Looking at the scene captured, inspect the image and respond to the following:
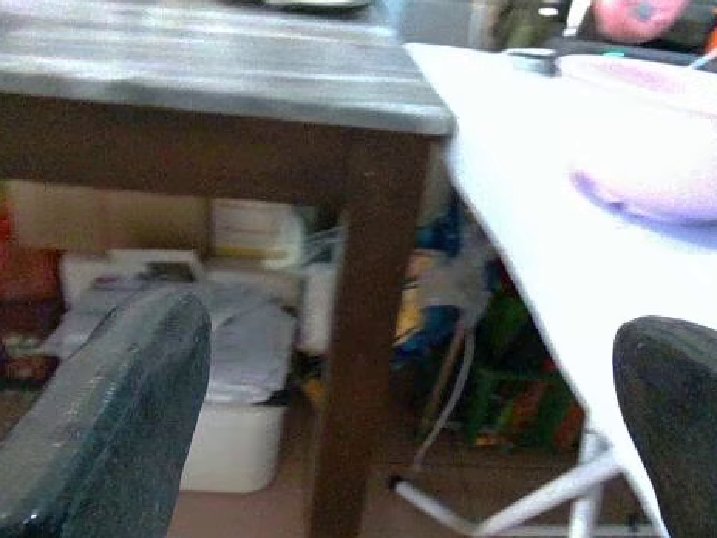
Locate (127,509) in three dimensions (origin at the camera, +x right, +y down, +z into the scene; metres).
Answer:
(-0.026, 0.027, 0.068)

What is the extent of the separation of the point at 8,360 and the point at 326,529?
29.07 inches

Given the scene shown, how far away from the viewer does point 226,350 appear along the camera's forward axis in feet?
3.003

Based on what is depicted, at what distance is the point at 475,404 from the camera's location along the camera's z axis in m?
1.014

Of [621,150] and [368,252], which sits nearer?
[621,150]

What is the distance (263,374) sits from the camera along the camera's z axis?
882 mm

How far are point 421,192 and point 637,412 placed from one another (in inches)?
16.93

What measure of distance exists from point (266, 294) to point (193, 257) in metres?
0.134

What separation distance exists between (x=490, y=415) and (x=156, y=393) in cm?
101.4

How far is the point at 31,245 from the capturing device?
1.026 m

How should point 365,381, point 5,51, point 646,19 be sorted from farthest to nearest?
point 646,19 > point 365,381 > point 5,51

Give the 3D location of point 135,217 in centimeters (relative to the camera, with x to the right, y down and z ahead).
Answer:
(-35.9, -8.3, 101.5)

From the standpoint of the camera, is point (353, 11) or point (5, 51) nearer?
point (5, 51)

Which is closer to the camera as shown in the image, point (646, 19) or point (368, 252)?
point (368, 252)

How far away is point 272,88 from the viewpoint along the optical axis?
465mm

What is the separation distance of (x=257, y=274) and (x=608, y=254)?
2.688 feet

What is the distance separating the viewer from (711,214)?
1.017ft

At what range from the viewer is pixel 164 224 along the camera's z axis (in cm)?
102.6

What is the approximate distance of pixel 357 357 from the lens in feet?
1.992

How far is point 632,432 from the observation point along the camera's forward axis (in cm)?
9.6

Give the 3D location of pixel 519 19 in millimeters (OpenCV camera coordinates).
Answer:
(243, -375, 946)

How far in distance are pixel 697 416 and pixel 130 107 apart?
0.455 m

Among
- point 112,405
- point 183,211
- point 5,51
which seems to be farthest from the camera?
point 183,211
